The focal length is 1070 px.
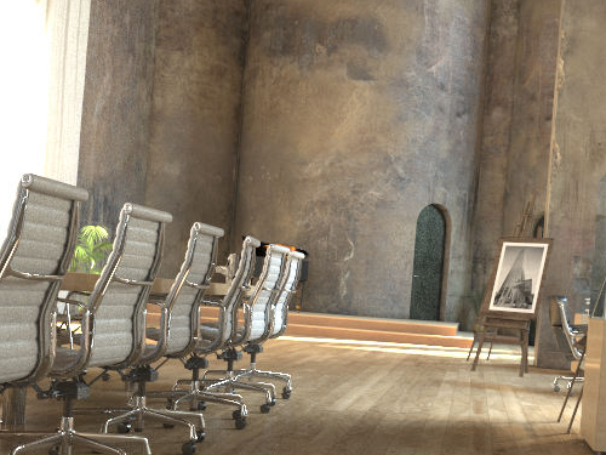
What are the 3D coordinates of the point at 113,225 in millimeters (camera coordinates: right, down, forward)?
(-3397, -29, 19439)

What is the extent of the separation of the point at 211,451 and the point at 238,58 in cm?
1823

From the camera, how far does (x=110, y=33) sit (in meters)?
18.8

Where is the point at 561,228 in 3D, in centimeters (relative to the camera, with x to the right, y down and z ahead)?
(326, 1, 1328)

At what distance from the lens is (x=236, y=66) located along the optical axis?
22419mm

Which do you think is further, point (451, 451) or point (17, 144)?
point (17, 144)

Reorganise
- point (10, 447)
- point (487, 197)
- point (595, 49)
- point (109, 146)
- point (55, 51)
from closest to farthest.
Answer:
point (10, 447) → point (595, 49) → point (55, 51) → point (109, 146) → point (487, 197)

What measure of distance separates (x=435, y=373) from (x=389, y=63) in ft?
34.5

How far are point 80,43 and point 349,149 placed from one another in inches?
221

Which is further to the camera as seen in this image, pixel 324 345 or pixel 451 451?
pixel 324 345

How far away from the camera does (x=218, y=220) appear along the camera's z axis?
72.4 ft

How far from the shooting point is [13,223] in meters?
2.93

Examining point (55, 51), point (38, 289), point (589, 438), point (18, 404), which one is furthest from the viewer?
point (55, 51)

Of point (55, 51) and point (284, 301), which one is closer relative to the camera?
point (284, 301)

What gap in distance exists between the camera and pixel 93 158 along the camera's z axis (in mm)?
18320

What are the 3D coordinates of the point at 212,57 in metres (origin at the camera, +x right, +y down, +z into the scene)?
(-1.80, -3.40, 21.88)

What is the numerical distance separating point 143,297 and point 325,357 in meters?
8.15

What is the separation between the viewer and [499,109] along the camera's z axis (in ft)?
71.8

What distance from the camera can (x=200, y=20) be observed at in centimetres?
2171

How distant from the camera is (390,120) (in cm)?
2036

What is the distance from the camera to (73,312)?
17.8m

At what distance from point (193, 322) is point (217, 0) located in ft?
57.8

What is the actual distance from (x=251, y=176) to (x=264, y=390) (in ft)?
50.0
